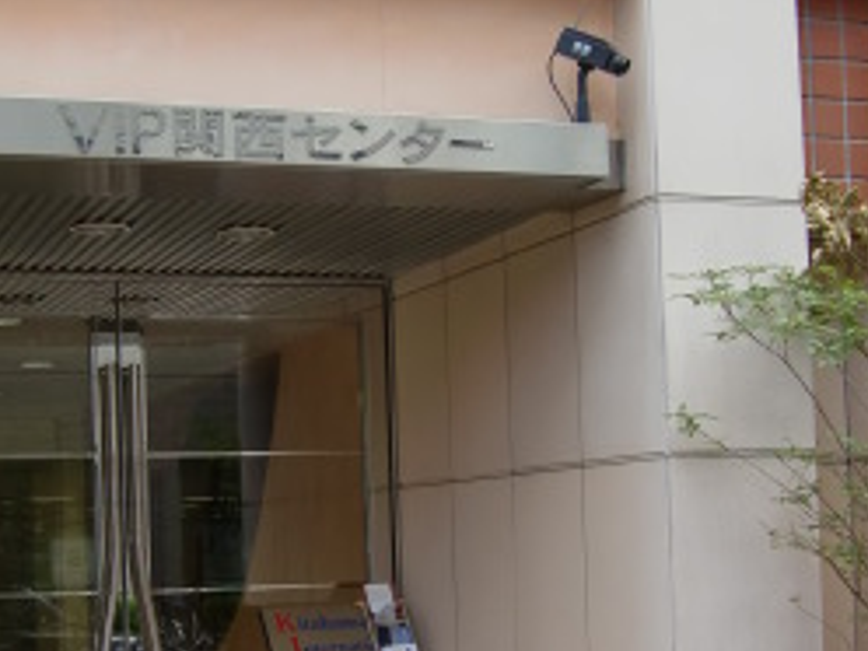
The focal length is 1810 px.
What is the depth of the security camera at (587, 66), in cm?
428.8
